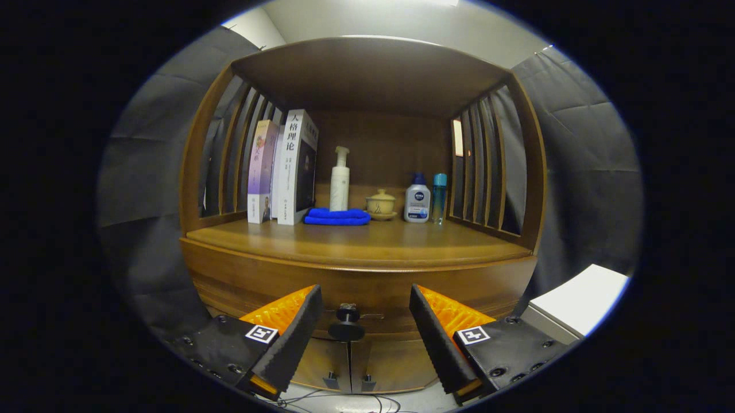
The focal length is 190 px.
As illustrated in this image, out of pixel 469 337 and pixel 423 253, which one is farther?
pixel 423 253

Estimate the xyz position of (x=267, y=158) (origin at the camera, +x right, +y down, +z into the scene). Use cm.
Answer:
(-21.0, -12.8, 32.0)

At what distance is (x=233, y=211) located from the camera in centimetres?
32.0

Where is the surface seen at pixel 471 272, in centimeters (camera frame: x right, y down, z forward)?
(11.3, 7.7, 18.5)

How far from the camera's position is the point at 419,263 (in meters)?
0.191

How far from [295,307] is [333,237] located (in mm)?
172

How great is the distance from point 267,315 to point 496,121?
0.460m

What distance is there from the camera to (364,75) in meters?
0.292

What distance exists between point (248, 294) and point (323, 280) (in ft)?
0.369

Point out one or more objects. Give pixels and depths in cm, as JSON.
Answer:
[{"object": "countertop stand books", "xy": [287, 169], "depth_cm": 31.9}, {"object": "brown wooden cabinet", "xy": [247, 269], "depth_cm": 17.5}, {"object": "white pump bottle", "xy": [339, 181], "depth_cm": 41.6}, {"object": "wooden countertop", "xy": [356, 241], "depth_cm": 26.2}, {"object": "slim blue bottle", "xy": [440, 197], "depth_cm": 44.7}, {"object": "small lidded cup", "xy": [380, 205], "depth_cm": 43.6}]

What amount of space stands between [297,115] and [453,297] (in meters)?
0.436

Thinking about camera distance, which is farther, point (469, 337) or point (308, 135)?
point (308, 135)

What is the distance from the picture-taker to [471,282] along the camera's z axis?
18.7 centimetres

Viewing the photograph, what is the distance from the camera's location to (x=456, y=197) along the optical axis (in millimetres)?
493

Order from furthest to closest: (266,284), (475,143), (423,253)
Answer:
1. (475,143)
2. (423,253)
3. (266,284)

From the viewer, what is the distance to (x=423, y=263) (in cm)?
19.1

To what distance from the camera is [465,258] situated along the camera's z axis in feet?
0.650

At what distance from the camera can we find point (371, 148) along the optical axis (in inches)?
20.06
